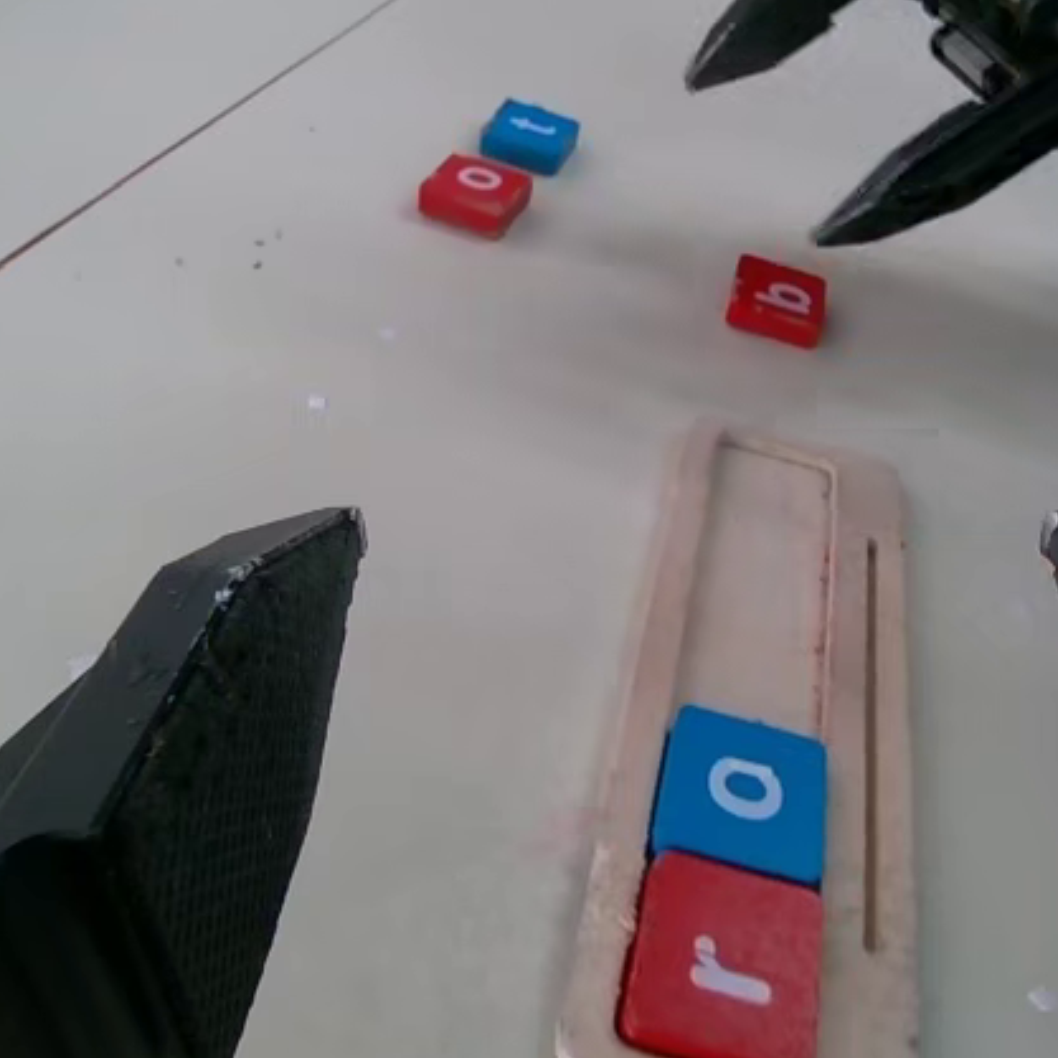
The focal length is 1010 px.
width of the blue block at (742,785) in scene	1.2 inches
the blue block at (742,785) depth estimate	7.5 inches
